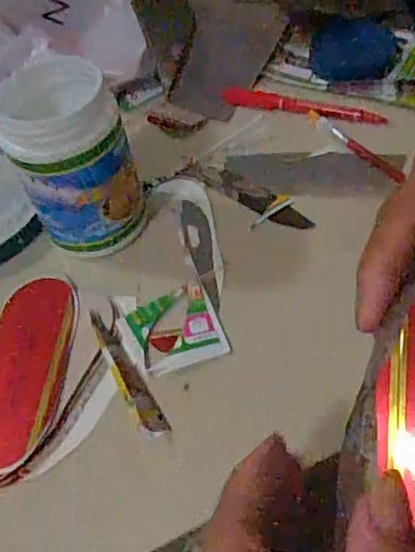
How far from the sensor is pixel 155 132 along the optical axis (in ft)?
1.554

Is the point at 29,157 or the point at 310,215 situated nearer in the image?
the point at 29,157

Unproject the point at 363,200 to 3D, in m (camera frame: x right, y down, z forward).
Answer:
(0.106, -0.052, 0.408)

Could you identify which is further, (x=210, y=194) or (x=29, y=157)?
(x=210, y=194)

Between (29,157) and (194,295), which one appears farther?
(194,295)

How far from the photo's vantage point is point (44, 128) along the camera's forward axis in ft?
1.059

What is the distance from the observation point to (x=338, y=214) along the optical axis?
0.405 m

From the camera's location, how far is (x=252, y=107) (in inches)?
18.58

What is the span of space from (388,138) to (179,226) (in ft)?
0.560

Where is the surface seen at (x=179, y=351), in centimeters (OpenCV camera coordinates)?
(-1.6, 4.3, 34.9)

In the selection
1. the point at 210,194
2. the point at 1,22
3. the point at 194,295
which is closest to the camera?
the point at 194,295

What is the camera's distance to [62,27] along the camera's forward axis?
556mm

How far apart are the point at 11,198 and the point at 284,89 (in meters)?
0.231

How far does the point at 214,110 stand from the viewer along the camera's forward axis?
1.567 feet

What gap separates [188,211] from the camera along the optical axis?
41.4 centimetres

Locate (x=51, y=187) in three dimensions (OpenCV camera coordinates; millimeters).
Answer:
(-93, -53, 353)

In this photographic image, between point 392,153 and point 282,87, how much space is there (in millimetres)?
110

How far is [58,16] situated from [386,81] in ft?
1.020

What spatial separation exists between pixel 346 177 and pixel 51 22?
329mm

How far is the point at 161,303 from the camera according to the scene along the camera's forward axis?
14.38 inches

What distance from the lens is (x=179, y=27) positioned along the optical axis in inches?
20.71

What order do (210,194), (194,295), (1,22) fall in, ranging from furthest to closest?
(1,22)
(210,194)
(194,295)

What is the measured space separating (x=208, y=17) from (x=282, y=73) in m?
0.097
